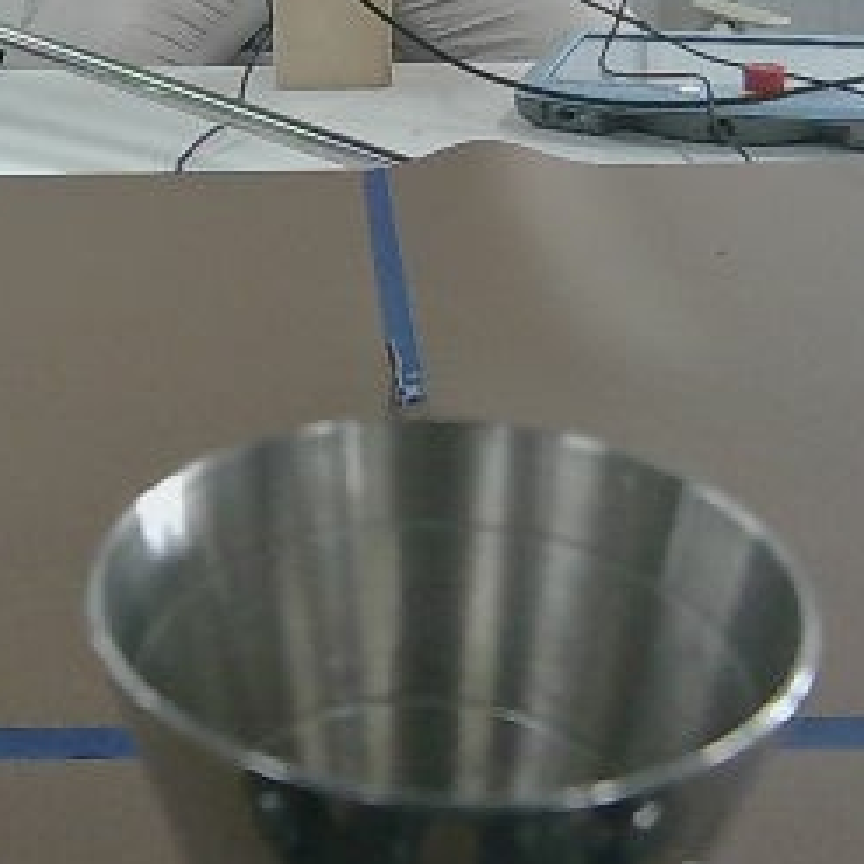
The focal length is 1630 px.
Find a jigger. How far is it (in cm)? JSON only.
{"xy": [456, 680], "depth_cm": 24.1}
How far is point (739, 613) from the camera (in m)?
0.221
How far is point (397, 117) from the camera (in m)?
1.196
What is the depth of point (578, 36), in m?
1.291
